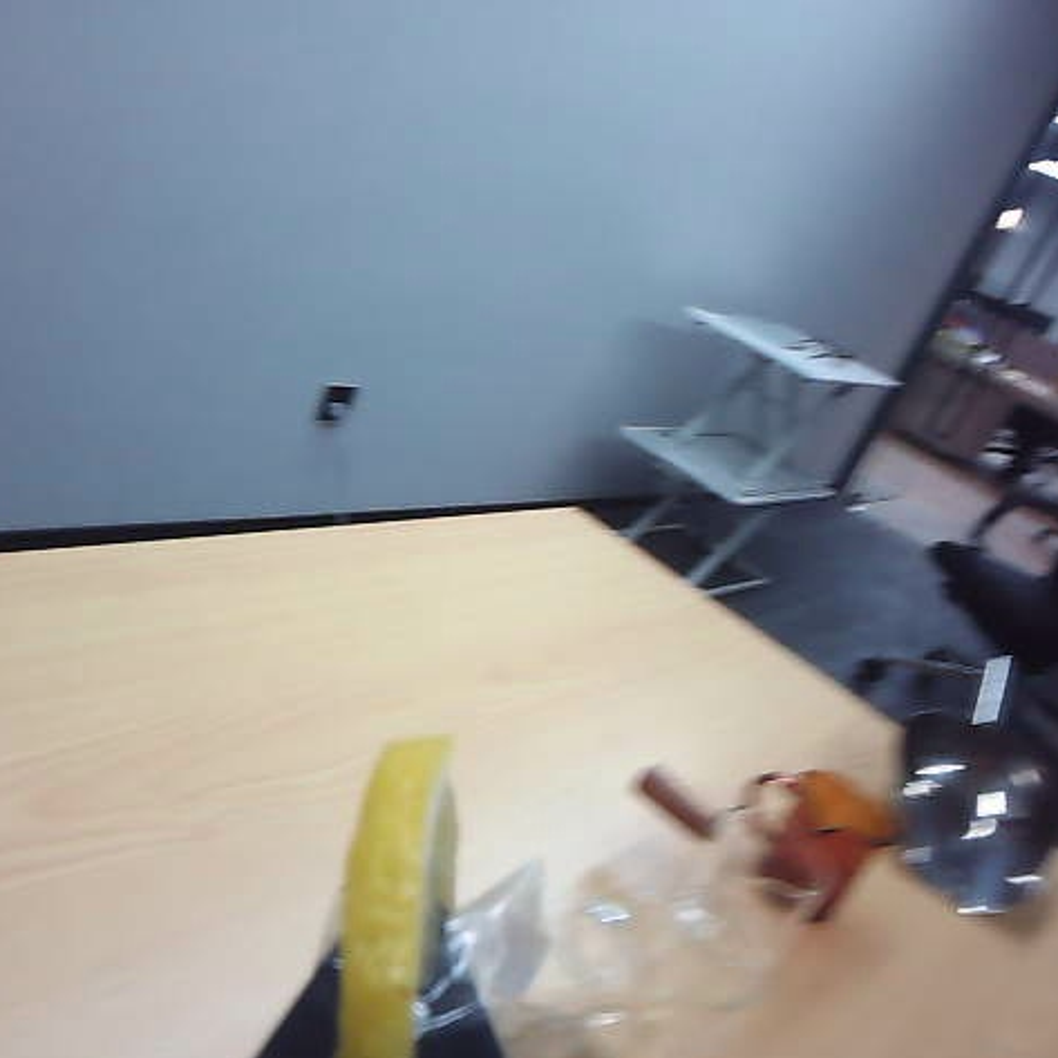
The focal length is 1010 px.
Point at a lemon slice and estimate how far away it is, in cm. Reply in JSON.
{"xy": [392, 907], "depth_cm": 9.0}
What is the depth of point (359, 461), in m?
2.409
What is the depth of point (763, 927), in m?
0.538
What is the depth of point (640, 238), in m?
2.684
